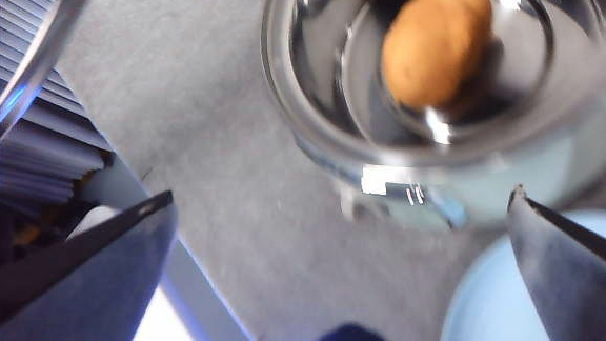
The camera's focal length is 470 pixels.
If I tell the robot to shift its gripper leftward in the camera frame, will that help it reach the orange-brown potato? No.
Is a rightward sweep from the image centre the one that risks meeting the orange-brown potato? Yes.
